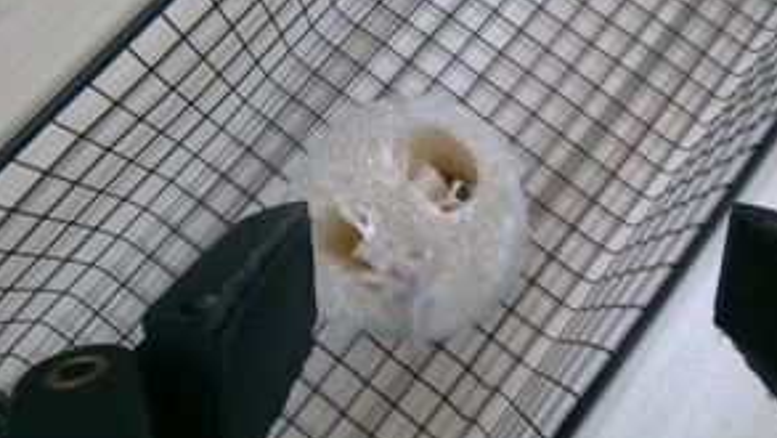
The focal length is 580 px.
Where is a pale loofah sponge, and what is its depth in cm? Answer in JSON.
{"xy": [407, 179], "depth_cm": 13.9}
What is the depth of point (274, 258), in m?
0.08
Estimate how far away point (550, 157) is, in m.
0.23
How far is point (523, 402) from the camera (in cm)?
20.8
